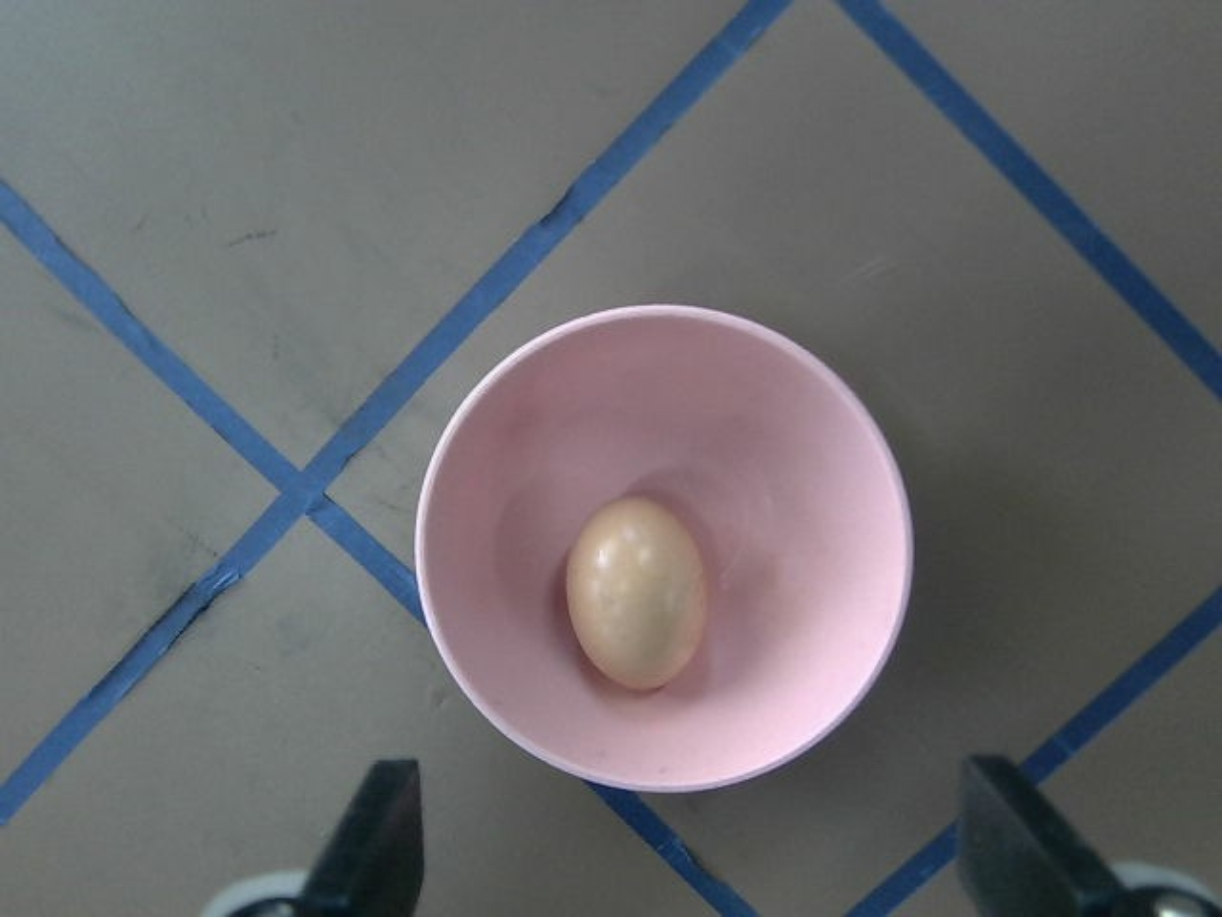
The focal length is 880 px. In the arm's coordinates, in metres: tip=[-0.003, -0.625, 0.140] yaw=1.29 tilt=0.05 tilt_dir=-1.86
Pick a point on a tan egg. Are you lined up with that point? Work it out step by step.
Tan egg: pixel (634, 581)
Where the gripper would land: (675, 621)
Offset right in the image: about -0.012 m
Offset up in the image: about 0.012 m
Image right, in the arm's axes = (cos(yaw), sin(yaw)) = (cos(1.29), sin(1.29)) = (0.277, 0.961)
Image up, in the arm's axes = (-sin(yaw), cos(yaw)) = (-0.961, 0.277)
Move = offset right * image right + offset up * image up = -0.012 * (0.277, 0.961) + 0.012 * (-0.961, 0.277) = (-0.015, -0.008) m
Goal = tip + move = (-0.003, -0.625) + (-0.015, -0.008) = (-0.018, -0.633) m
Distance to move = sqrt((-0.015)^2 + (-0.008)^2) = 0.017 m
Lined up (within 0.02 m)? 0.017 < 0.02, so yes
